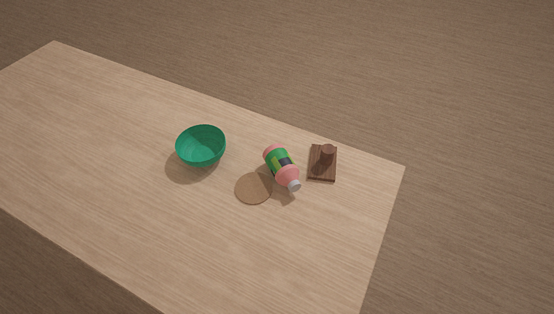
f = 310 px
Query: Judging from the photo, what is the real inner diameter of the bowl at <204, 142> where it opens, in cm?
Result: Approximately 12.4 cm.
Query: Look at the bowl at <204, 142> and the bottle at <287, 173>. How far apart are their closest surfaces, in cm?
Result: Approximately 9.6 cm.
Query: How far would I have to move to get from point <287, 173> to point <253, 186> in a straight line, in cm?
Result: Approximately 9.4 cm.
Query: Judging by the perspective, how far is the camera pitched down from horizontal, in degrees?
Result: Approximately 51°.
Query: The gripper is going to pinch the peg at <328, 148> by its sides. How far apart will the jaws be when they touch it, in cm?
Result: Approximately 3.4 cm.
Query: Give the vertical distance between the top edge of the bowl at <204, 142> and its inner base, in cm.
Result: Approximately 4.9 cm.
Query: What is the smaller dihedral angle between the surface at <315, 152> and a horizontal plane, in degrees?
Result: Approximately 0°.
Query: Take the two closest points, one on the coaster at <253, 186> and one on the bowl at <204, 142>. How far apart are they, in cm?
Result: Approximately 7.0 cm.
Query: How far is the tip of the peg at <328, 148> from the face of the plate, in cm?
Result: Approximately 4.9 cm.
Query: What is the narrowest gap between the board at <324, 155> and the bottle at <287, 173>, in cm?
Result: Approximately 2.4 cm.
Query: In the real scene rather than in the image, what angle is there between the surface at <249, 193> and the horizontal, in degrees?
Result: Approximately 0°.
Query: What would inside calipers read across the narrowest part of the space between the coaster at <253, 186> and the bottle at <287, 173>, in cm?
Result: Approximately 1.3 cm.
